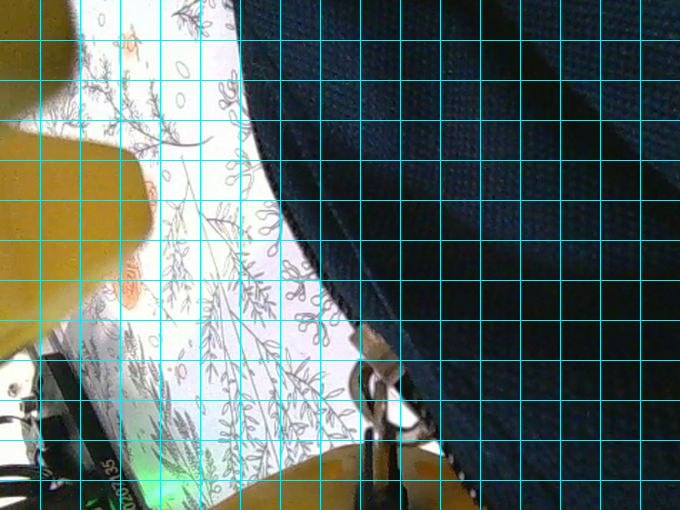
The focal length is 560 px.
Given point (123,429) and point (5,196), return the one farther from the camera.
point (123,429)
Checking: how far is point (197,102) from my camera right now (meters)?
0.210
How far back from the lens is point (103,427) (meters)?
0.283
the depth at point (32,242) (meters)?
0.083
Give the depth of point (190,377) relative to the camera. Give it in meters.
0.223
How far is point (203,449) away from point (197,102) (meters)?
0.133
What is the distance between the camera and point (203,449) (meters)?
0.220
